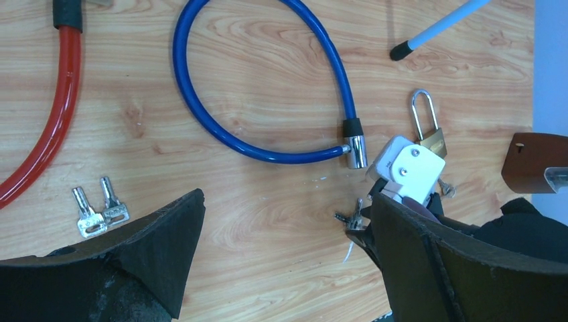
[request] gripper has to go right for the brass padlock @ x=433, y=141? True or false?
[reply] True
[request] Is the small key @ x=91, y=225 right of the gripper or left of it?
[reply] Left
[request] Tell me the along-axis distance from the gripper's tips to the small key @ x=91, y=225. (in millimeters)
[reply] 26 millimeters
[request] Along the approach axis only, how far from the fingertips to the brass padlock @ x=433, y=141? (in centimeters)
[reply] 21.7 centimeters
